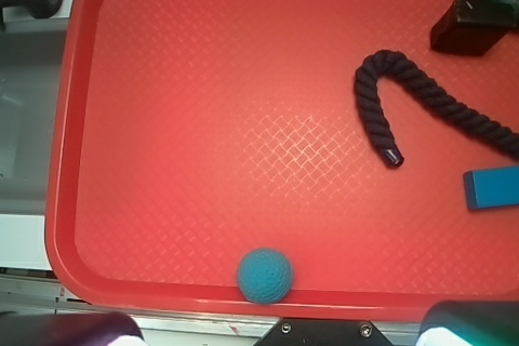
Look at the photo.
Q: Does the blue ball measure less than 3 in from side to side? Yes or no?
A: Yes.
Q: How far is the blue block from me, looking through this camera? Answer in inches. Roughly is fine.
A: 10 in.
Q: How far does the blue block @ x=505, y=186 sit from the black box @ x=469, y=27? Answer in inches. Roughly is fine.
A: 5 in.
